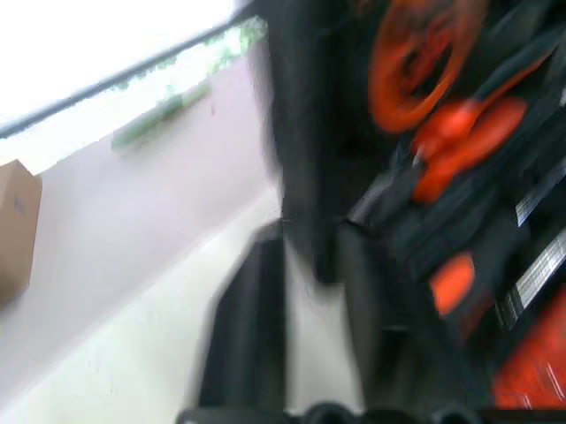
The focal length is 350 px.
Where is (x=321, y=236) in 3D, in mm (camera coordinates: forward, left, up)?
(94, -10, -6)

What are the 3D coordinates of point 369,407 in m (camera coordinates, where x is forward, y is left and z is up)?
(0.072, -0.018, -0.040)

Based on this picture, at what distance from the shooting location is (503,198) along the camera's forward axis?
0.15m

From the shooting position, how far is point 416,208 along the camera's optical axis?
0.13 metres

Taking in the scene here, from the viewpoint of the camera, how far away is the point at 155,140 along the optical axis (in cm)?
41.9

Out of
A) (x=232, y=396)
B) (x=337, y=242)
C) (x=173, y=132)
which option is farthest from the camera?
(x=173, y=132)

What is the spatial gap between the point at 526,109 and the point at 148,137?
0.40 metres

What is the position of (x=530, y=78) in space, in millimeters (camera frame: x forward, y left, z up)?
(130, -92, 51)

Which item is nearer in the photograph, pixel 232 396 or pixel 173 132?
pixel 232 396

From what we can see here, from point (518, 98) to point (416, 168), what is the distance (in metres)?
0.05

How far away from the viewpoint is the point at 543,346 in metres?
0.12

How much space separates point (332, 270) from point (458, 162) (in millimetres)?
71

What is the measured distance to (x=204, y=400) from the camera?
56mm

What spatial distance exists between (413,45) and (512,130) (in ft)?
0.23

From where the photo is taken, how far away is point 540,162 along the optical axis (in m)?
0.15

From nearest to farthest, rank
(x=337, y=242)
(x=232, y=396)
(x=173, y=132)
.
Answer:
(x=232, y=396) → (x=337, y=242) → (x=173, y=132)

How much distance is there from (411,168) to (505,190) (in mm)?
51

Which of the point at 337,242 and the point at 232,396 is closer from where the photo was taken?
the point at 232,396

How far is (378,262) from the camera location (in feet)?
0.26

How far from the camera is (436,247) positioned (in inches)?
5.04

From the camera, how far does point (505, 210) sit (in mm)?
144

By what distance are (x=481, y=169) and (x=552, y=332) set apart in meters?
0.06
